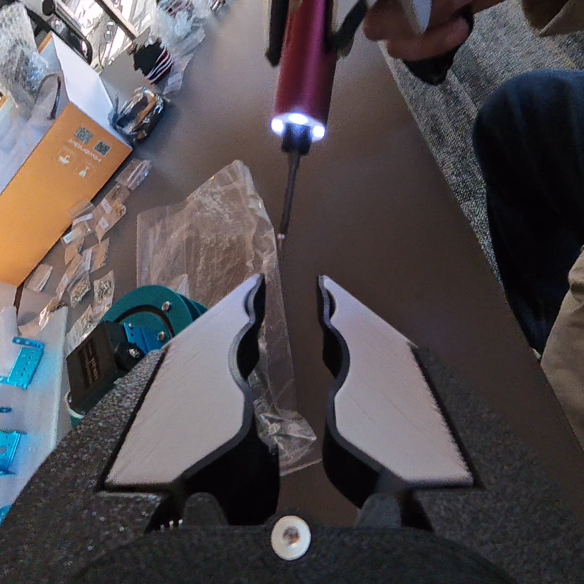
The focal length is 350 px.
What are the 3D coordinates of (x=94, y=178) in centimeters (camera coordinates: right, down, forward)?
(-27.3, -15.4, 49.4)

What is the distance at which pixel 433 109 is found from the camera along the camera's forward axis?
119.4 centimetres

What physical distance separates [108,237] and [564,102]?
1.831 feet

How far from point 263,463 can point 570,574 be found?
20.9 cm

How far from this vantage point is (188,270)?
0.343 m

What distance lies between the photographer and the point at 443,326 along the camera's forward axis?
21.0 centimetres

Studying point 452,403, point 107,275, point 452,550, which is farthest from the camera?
point 107,275

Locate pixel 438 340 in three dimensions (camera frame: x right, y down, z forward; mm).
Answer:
(89, 30, 208)

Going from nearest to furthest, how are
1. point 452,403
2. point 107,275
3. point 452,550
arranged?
point 452,550 → point 452,403 → point 107,275

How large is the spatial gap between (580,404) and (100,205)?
0.567 m

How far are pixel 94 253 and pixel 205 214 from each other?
0.204 meters

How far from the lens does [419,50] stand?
0.707 ft

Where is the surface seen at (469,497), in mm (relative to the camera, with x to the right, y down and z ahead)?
(31, 36, 58)

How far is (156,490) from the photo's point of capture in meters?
0.060

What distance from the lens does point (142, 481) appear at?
0.201 ft

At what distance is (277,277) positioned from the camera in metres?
0.288

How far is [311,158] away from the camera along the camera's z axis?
31.9 cm

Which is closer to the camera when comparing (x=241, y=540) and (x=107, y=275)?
(x=241, y=540)

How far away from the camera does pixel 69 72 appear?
1.726 feet

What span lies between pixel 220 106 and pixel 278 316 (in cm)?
29.1

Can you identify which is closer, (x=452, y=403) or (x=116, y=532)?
(x=116, y=532)

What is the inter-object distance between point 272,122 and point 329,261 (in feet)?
0.491
